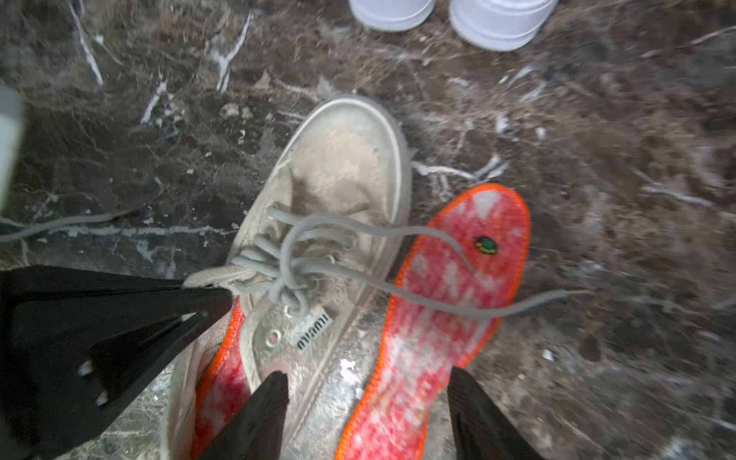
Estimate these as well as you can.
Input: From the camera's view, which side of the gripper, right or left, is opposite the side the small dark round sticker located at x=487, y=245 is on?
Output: Left
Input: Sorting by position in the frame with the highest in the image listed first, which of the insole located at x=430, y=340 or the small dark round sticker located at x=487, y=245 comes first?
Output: The small dark round sticker
